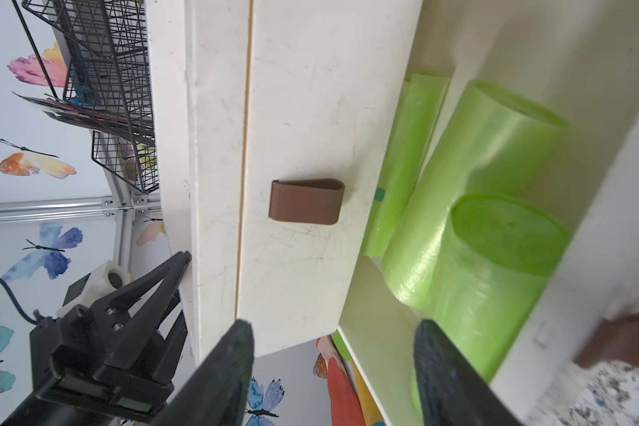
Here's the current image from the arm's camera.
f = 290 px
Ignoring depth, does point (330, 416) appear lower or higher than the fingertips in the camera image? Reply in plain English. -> Point (330, 416) is lower in the camera image.
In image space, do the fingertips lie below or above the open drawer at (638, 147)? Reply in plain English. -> The fingertips appear below the open drawer at (638, 147) in the shot.
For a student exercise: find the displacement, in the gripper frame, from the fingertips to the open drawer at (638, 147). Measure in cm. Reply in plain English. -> 8.1 cm to the right, 5.9 cm up and 0.9 cm forward, gripper frame.
